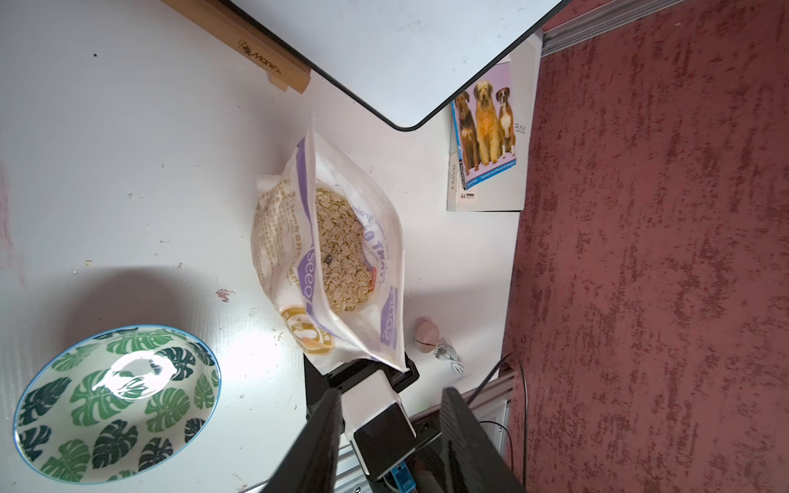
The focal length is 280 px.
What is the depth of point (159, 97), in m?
0.250
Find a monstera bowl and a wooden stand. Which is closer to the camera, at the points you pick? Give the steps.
Monstera bowl: at (119, 403), depth ≈ 25.1 cm
Wooden stand: at (231, 29), depth ≈ 22.8 cm
Depths: 22.8 < 25.1
Closer: wooden stand
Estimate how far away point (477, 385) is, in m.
0.605
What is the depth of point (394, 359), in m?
0.187
